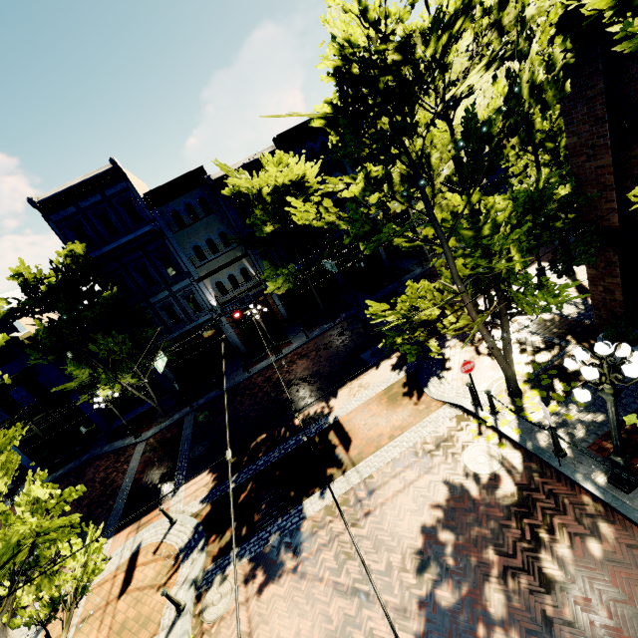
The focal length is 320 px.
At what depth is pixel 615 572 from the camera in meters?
5.80

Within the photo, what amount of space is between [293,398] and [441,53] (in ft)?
44.6

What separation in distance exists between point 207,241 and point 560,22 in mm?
19904

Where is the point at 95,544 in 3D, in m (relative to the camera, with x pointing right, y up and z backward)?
(-5.40, -5.45, -7.70)

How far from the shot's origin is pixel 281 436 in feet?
44.3

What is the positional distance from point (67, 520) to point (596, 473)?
1029 centimetres

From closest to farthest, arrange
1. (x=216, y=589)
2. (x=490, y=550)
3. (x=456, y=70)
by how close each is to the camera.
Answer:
(x=490, y=550)
(x=456, y=70)
(x=216, y=589)

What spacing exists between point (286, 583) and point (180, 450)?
10051 millimetres

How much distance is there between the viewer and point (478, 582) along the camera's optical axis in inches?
257

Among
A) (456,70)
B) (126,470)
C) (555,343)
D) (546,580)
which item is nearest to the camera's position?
(546,580)

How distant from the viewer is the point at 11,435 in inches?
238

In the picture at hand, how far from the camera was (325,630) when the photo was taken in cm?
701

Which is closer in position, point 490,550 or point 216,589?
point 490,550

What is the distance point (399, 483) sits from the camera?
921 cm

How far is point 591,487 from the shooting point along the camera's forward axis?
693cm

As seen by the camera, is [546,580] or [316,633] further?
[316,633]

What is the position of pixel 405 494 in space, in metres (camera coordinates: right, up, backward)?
(2.39, -4.88, -8.85)

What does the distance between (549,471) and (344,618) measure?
19.2 feet

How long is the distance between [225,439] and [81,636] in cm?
732

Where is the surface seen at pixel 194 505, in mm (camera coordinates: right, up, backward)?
(-4757, -7164, -12227)

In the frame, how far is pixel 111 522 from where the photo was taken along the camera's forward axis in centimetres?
1364

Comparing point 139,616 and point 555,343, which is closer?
point 139,616

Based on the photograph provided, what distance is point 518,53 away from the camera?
17.8 ft
